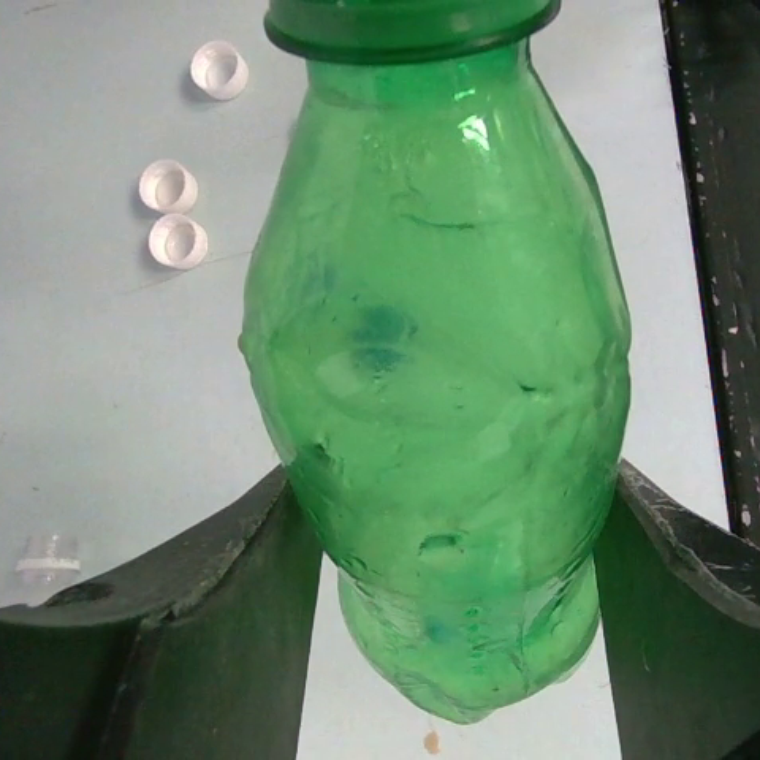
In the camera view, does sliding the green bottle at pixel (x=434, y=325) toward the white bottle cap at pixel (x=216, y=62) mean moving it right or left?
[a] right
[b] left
b
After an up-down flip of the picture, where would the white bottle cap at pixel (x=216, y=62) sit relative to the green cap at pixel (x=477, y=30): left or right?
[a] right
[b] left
b
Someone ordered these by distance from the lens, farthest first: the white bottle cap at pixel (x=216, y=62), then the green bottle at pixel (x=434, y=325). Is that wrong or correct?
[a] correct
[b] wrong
a
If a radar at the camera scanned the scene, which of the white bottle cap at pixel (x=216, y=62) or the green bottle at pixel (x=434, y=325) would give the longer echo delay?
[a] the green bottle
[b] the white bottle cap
b
